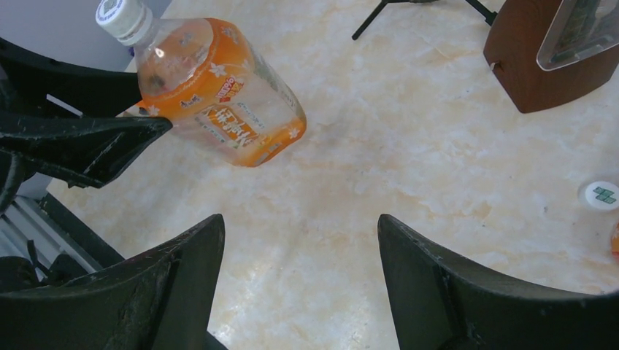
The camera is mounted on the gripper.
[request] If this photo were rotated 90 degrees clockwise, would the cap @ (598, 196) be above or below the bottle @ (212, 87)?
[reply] below
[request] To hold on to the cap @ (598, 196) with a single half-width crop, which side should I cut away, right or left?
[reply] left
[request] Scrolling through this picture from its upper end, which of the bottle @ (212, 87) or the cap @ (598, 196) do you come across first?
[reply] the bottle
